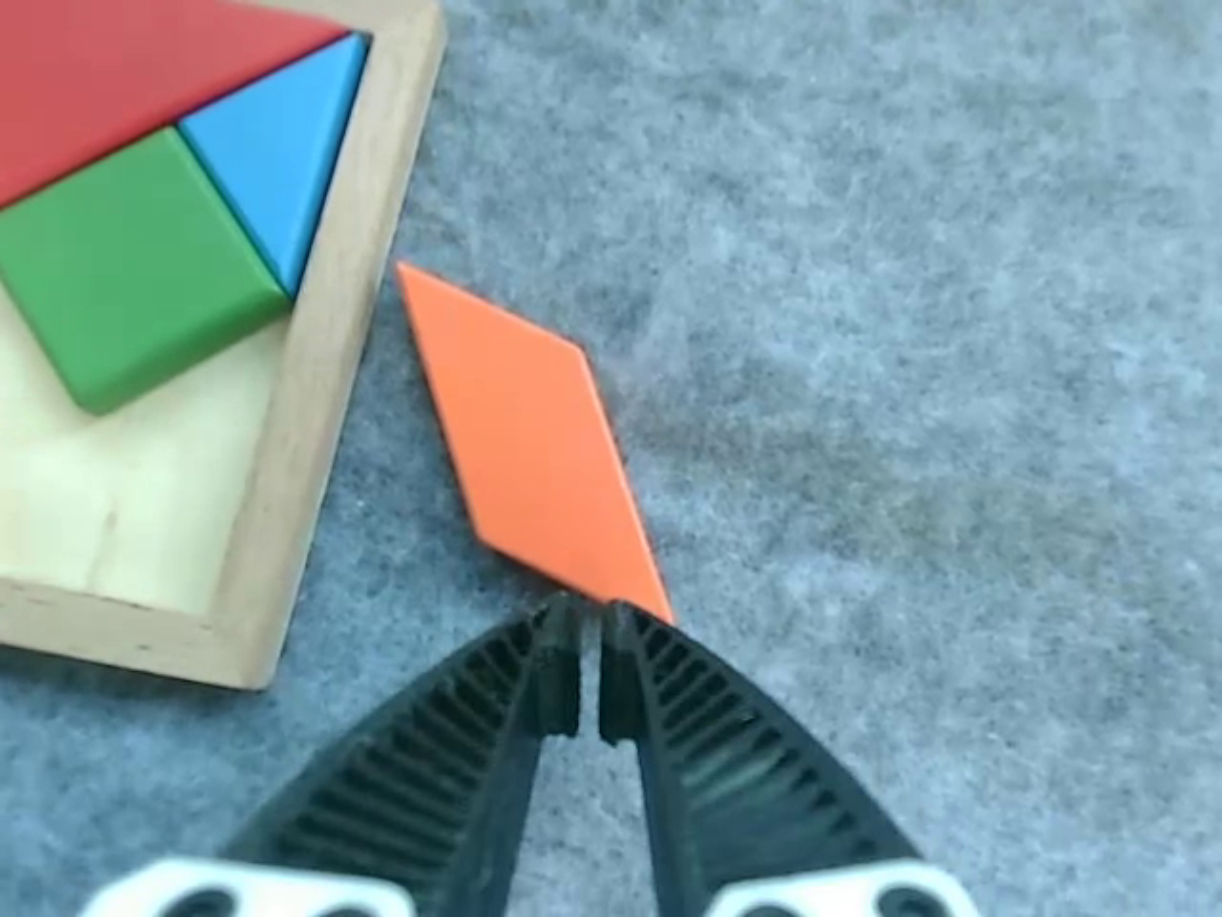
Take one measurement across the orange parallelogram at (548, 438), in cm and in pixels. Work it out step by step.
Physical span: about 2.5 cm
Opposite edges: (456, 470), (607, 419)
Span in the image = sqrt((607 - 456)^2 + (470 - 419)^2) = 159 px
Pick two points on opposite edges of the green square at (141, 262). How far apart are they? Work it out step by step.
Physical span: about 3.5 cm
Opposite edges: (30, 326), (229, 212)
Span in the image = sqrt((229 - 30)^2 + (326 - 212)^2) = 229 px
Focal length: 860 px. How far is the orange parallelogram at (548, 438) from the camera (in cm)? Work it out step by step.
Distance from the camera = focal length * physical span / span in the image = 860 * 2.5 / 159 = 13.5 cm
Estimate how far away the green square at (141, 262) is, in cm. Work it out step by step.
Distance from the camera = focal length * physical span / span in the image = 860 * 3.5 / 229 = 13.1 cm
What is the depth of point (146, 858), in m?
0.128
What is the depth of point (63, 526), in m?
0.135
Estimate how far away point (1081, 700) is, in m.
0.146
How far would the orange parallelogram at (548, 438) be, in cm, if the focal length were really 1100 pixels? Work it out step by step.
Distance from the camera = focal length * physical span / span in the image = 1100 * 2.5 / 159 = 17.3 cm
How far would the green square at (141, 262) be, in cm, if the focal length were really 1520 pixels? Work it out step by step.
Distance from the camera = focal length * physical span / span in the image = 1520 * 3.5 / 229 = 23.2 cm
